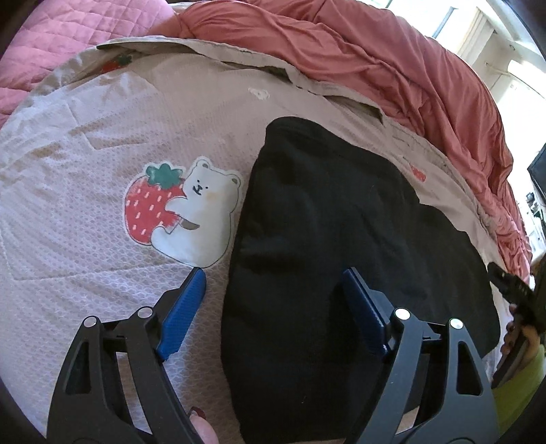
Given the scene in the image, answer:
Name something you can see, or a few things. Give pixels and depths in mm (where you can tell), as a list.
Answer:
- pink quilted blanket (68, 37)
- beige textured bed cover (85, 239)
- bright window (453, 25)
- red strawberry (143, 208): 125 mm
- small black cloth garment (341, 259): 121 mm

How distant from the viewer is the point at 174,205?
13.5cm

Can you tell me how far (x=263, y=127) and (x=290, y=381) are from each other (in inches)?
9.10

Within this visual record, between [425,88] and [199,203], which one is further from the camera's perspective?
[425,88]

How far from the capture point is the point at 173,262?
0.11m

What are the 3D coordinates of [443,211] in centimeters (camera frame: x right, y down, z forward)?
(32.1, -1.3, 30.0)

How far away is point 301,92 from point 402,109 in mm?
331

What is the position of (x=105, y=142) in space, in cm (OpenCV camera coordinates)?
(-15.2, -6.9, 13.7)

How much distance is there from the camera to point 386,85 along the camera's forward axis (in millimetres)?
395

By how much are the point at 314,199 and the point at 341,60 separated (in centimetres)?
42.5

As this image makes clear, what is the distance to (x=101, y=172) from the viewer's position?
124mm

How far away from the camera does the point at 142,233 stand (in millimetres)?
115

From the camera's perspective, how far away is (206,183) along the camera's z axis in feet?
0.51

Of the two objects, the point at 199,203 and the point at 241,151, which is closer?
the point at 199,203

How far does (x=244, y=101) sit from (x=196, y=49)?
0.15 m

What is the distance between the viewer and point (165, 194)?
13.7 cm

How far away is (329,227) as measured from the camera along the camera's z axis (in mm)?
129

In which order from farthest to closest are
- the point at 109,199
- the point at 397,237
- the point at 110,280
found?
the point at 397,237 > the point at 109,199 > the point at 110,280
